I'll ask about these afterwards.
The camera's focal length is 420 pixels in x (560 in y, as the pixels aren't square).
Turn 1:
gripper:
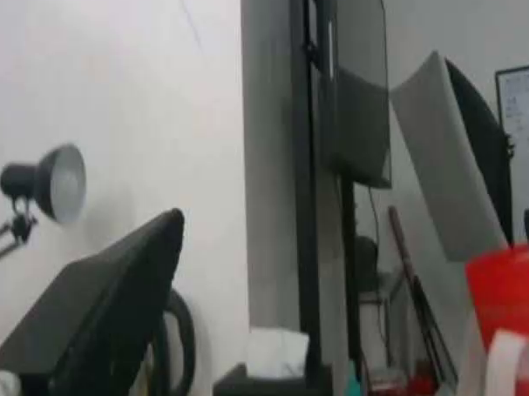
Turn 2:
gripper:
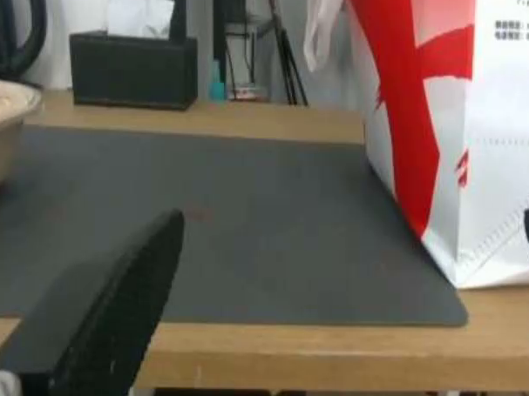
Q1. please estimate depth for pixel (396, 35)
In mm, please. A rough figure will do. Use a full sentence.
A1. Pixel (396, 35) has a depth from the camera of 330 millimetres.

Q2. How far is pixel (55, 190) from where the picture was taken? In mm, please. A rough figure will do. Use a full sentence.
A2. The range from the camera to pixel (55, 190) is 482 millimetres.

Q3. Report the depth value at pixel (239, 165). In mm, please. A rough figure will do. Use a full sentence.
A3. The camera is separated from pixel (239, 165) by 566 millimetres.

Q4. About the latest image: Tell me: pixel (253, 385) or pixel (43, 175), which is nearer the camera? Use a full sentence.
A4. Between pixel (253, 385) and pixel (43, 175), the one closer to the camera is pixel (253, 385).

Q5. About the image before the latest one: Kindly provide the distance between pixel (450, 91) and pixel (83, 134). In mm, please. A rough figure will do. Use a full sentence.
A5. Pixel (83, 134) lies at a distance from pixel (450, 91) of about 1209 millimetres.

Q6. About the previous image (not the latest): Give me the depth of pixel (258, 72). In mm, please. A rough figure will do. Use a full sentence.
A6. From the lens, pixel (258, 72) is about 958 millimetres away.

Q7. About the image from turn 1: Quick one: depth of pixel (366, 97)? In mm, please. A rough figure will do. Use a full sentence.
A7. The range from the camera to pixel (366, 97) is 1090 millimetres.

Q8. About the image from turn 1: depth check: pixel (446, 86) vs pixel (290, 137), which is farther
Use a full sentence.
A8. Ranking pixel (446, 86) and pixel (290, 137) by depth, the farther comes out as pixel (446, 86).

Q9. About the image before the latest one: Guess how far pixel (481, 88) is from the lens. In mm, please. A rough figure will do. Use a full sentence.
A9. The camera sees pixel (481, 88) at a depth of 2453 millimetres.

